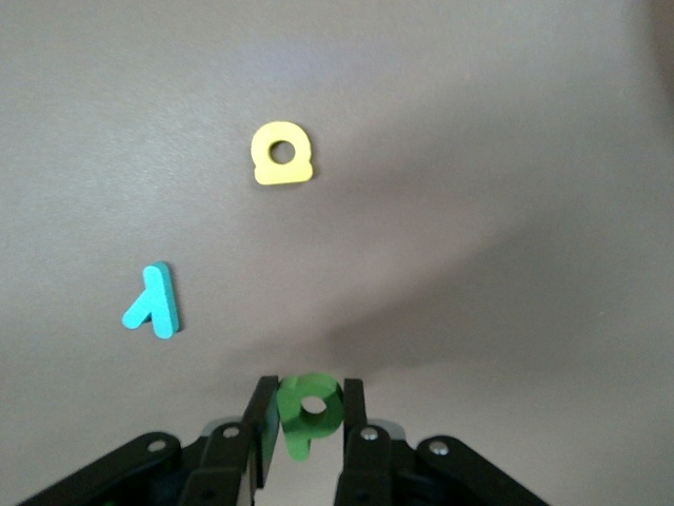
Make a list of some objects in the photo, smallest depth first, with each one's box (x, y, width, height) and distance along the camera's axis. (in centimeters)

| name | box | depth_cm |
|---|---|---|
| yellow foam letter | [251, 121, 62, 65] | 17.2 |
| blue foam letter | [122, 261, 57, 78] | 18.3 |

